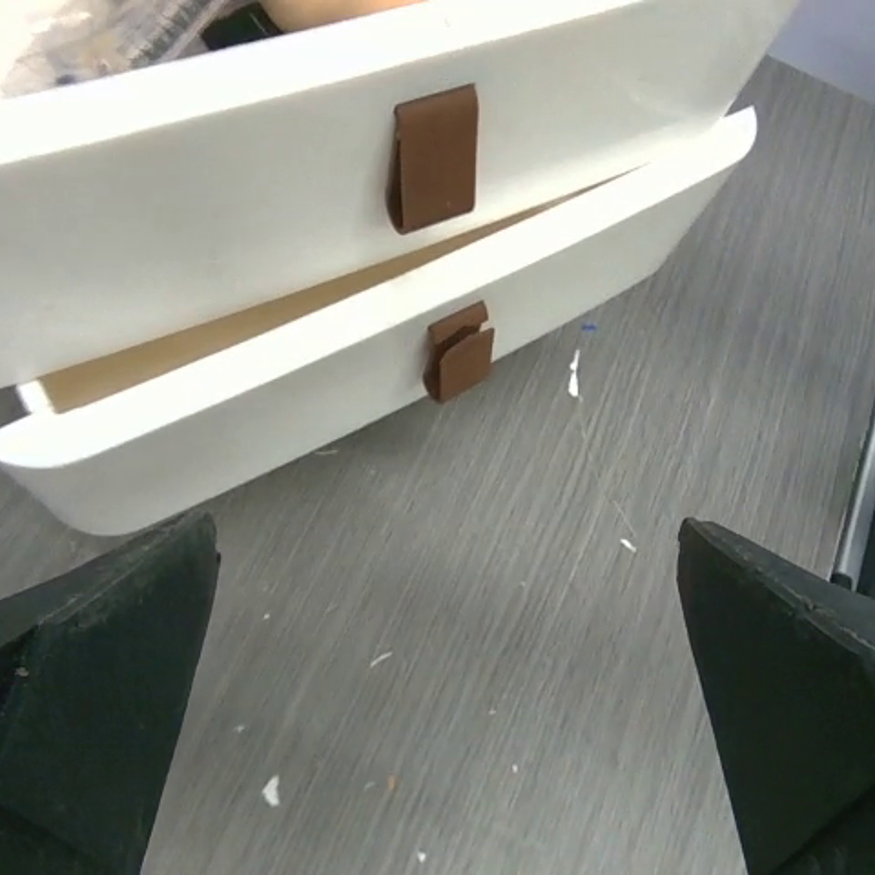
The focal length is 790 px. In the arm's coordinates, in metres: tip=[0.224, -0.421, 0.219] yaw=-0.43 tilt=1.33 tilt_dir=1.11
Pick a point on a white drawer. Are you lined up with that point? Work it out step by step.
White drawer: pixel (128, 456)
Going straight down, the gripper lands at: (387, 692)
Error right in the picture ≈ -0.076 m
Error up in the picture ≈ 0.036 m
Picture right, in the arm's axes = (cos(yaw), sin(yaw)) = (cos(-0.43), sin(-0.43)) = (0.909, -0.417)
Picture up, in the arm's axes = (-sin(yaw), cos(yaw)) = (0.417, 0.909)
Move = error right · picture right + error up · picture up = -0.076 · (0.909, -0.417) + 0.036 · (0.417, 0.909) = (-0.054, 0.064) m
Goal = tip + move = (0.224, -0.421) + (-0.054, 0.064) = (0.170, -0.357) m
Distance to move = √((-0.054)² + 0.064²) = 0.084 m
Lined up (within 0.02 m)? 0.084 ≥ 0.02, so no
